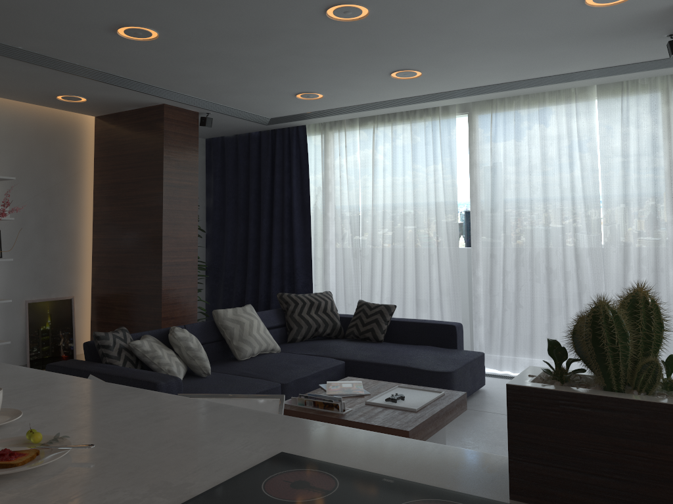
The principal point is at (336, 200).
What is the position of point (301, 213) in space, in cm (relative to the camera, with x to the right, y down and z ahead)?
(-39, 15, 663)

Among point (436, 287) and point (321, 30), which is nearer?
point (321, 30)

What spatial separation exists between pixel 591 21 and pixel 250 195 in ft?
14.5

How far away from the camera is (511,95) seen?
5.34 metres

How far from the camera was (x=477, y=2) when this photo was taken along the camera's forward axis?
3241 millimetres

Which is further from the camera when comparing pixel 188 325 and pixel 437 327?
pixel 437 327

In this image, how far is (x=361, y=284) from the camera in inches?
245

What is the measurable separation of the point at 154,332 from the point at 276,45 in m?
2.18

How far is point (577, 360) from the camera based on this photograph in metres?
1.08

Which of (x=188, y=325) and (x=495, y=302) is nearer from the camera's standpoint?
(x=188, y=325)

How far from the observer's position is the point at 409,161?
605 centimetres

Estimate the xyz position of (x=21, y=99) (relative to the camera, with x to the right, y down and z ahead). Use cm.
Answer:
(-288, -92, 531)

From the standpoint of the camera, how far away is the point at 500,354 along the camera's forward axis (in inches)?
210

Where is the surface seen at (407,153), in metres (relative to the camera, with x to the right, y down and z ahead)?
(0.74, -0.48, 6.06)

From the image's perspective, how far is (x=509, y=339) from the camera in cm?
535

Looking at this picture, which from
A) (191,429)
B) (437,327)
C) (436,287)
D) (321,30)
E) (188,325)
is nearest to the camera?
(191,429)

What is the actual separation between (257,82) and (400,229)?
2.21 m

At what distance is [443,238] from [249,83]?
2.44m

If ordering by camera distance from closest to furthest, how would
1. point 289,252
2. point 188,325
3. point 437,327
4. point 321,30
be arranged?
point 321,30, point 188,325, point 437,327, point 289,252

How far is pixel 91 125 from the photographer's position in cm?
617

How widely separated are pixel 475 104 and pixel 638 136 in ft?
4.79

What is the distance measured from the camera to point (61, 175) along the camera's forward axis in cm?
585

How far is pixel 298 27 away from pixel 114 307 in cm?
360
